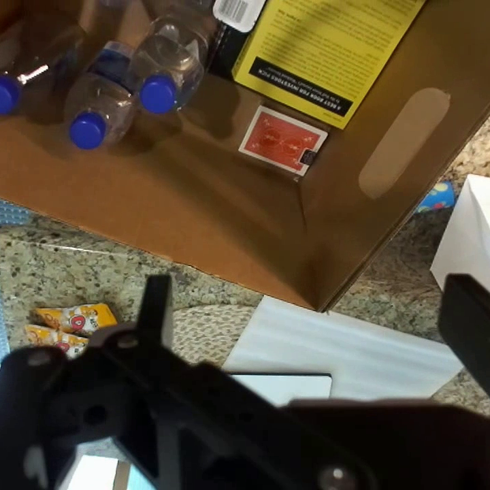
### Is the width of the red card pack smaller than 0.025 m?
No.

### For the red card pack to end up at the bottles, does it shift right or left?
Left.

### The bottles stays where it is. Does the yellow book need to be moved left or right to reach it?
Left.

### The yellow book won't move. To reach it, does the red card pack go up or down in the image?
Up.

